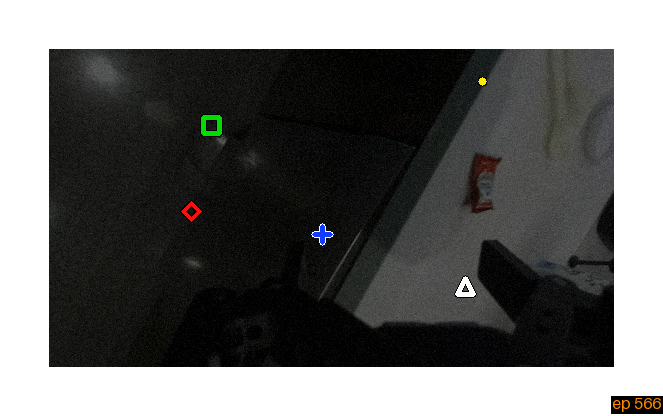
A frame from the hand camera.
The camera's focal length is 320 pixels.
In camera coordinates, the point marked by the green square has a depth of 1010 millimeters.
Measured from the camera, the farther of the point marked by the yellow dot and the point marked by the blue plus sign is the point marked by the blue plus sign.
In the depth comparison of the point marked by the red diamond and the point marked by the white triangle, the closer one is the point marked by the white triangle.
